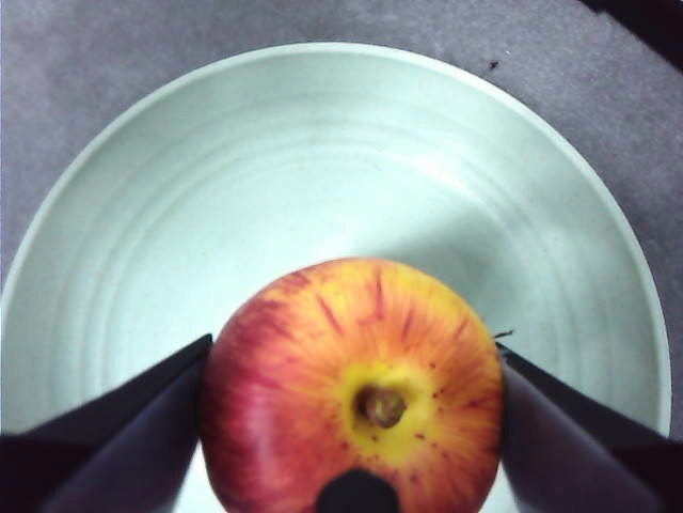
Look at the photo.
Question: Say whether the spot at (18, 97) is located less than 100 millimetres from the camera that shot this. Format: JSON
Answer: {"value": false}

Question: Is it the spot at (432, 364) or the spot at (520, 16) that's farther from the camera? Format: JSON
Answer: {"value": "spot at (520, 16)"}

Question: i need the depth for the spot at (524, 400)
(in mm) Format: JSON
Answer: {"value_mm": 104}

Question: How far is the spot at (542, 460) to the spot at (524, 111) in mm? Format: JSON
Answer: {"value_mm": 104}

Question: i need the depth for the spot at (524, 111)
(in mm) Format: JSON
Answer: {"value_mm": 153}

